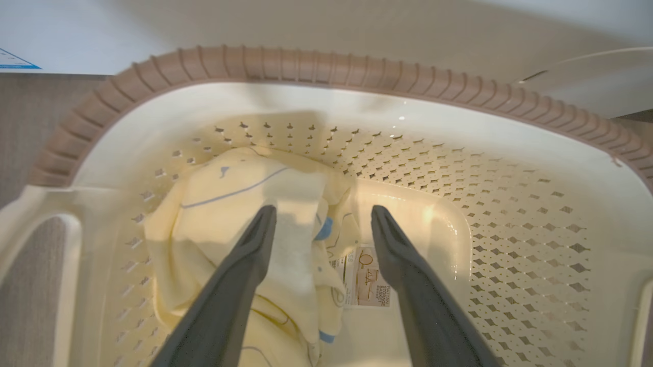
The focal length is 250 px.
Which is the far one, the spot at pixel 598,221 or the paper label at 365,283? Use a full sentence. -> Between the spot at pixel 598,221 and the paper label at 365,283, the more distant from the lens is the paper label at 365,283.
Which is the far one, the spot at pixel 240,70 or the spot at pixel 549,184? Use a full sentence. -> Between the spot at pixel 240,70 and the spot at pixel 549,184, the more distant from the lens is the spot at pixel 549,184.
Which is the far one, the spot at pixel 533,176 or the spot at pixel 281,78? Use a full sentence. -> Between the spot at pixel 533,176 and the spot at pixel 281,78, the more distant from the lens is the spot at pixel 533,176.
How far away from the viewer does the spot at pixel 210,99 sit? Use a full sentence. -> The spot at pixel 210,99 has a depth from the camera of 10.6 centimeters.
